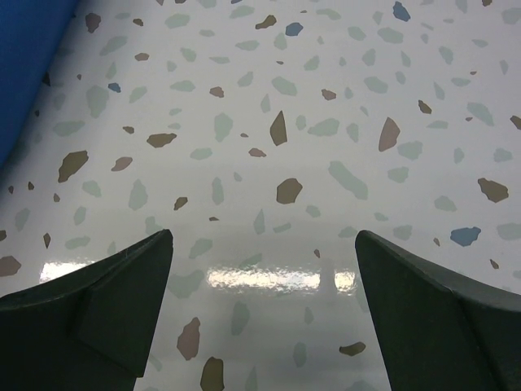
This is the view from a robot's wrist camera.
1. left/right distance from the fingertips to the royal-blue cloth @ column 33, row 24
left by 13.9 centimetres
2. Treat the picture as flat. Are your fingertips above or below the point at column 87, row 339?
above
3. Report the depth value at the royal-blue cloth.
19.1 centimetres
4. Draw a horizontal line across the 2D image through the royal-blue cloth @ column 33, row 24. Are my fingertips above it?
no
